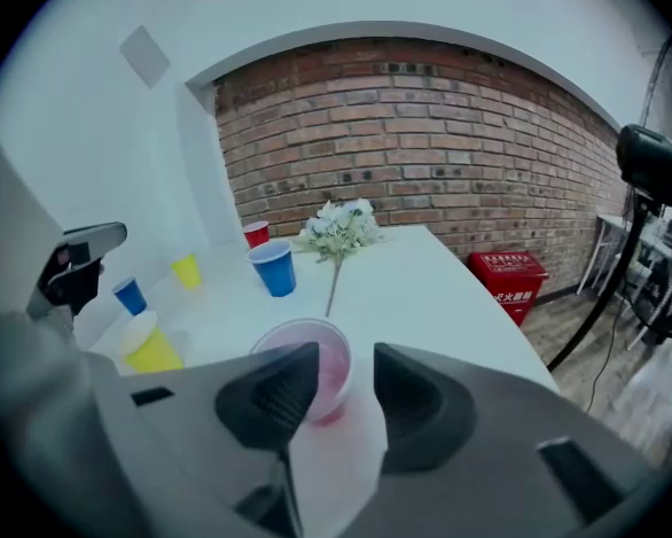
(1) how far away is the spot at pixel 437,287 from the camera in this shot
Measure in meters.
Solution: around 0.239 m
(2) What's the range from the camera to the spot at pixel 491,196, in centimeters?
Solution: around 54.8 cm
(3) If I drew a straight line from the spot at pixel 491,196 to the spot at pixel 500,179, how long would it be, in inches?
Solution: around 3.6 in
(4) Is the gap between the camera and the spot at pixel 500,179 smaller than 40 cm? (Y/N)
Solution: N
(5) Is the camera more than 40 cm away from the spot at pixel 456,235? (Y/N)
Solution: Y
